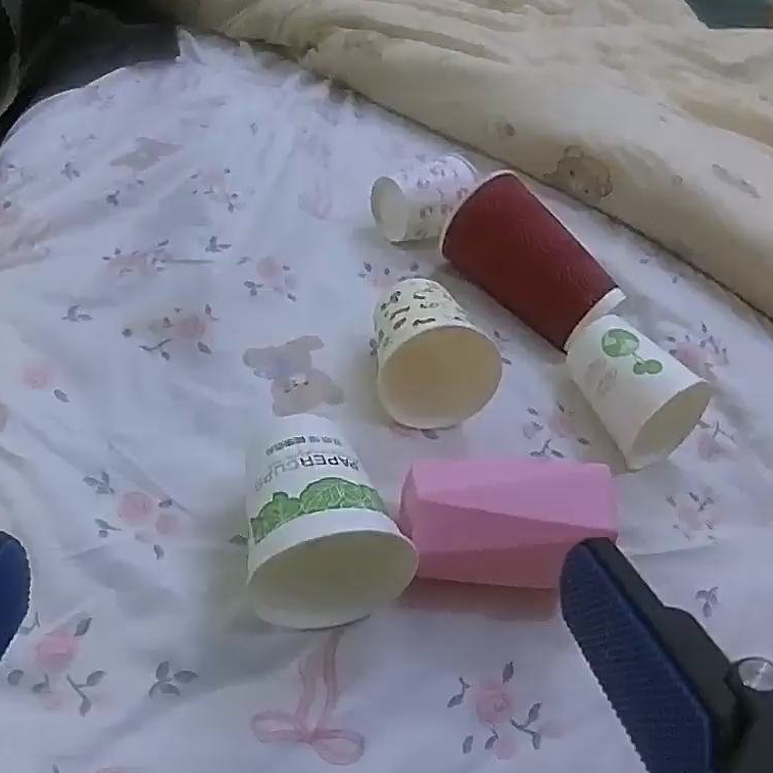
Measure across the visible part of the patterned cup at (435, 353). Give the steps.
Real span ≈ 6.8 cm
Opposite edges: (374, 353), (499, 353)
Span in pixels = 499 - 374 = 125 px
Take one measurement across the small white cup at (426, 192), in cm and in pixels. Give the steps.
Real span ≈ 6.0 cm
Opposite edges: (420, 163), (438, 239)
Span in pixels = √((438 - 420)² + (239 - 163)²) = 78 px
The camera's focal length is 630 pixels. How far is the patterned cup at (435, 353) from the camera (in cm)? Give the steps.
Distance from the camera = focal length · real span / span in pixels = 630 · 6.8 / 125 = 34.3 cm
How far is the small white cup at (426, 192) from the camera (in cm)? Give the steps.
Distance from the camera = focal length · real span / span in pixels = 630 · 6.0 / 78 = 48.5 cm
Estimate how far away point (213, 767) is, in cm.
21.3
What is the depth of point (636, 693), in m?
0.075
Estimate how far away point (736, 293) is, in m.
0.447
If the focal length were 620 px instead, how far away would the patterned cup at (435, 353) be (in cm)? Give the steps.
Distance from the camera = focal length · real span / span in pixels = 620 · 6.8 / 125 = 33.7 cm
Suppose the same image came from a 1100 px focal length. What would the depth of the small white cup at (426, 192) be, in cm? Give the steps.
Distance from the camera = focal length · real span / span in pixels = 1100 · 6.0 / 78 = 84.6 cm
